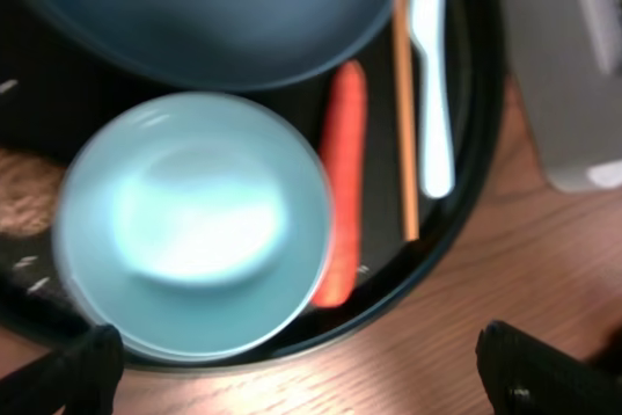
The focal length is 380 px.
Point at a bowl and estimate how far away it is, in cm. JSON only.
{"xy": [191, 231], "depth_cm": 21.0}
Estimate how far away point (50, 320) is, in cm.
18.5
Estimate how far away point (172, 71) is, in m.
0.174
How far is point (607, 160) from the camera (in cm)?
23.2
